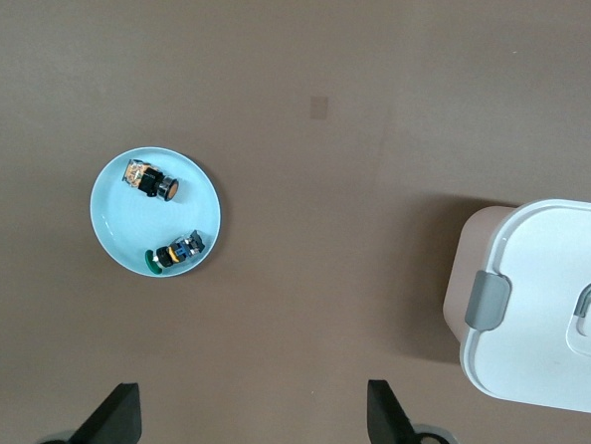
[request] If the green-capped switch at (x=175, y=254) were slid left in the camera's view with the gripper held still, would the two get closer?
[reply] no
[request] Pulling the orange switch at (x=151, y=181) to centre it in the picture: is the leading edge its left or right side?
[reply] right
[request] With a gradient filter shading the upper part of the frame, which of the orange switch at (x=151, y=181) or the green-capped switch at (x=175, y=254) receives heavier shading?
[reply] the orange switch
